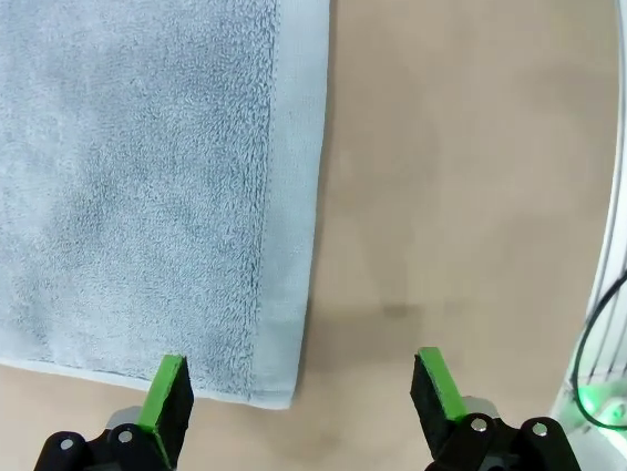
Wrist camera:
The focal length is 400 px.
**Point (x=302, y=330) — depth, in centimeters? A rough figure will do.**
It's roughly 16 centimeters from the lens.

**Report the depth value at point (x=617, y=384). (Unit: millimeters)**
Somewhere near 336 millimeters.

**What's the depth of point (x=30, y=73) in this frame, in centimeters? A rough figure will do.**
Looks like 13 centimeters.

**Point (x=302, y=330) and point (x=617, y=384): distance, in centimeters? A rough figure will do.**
Around 41 centimeters.

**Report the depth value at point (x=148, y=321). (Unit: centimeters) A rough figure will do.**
16 centimeters, roughly.

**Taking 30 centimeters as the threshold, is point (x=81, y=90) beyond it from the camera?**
No

